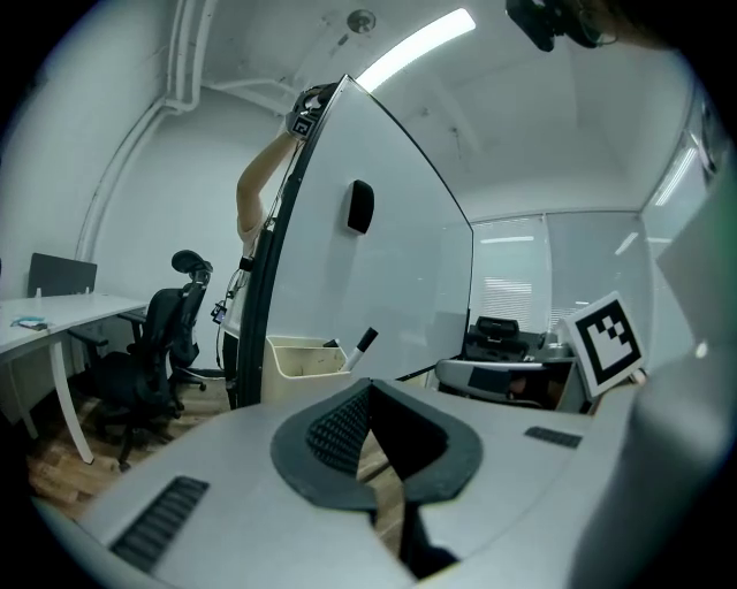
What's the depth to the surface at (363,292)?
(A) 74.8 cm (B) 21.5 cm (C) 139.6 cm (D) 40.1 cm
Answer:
D
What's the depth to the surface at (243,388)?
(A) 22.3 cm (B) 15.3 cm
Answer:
A
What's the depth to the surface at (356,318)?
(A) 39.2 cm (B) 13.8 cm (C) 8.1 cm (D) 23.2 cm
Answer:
A
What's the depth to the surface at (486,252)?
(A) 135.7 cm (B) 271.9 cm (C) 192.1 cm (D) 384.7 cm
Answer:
C
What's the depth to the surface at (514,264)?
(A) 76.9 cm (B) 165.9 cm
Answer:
B
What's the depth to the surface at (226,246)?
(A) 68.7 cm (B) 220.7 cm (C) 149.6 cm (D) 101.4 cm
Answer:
C
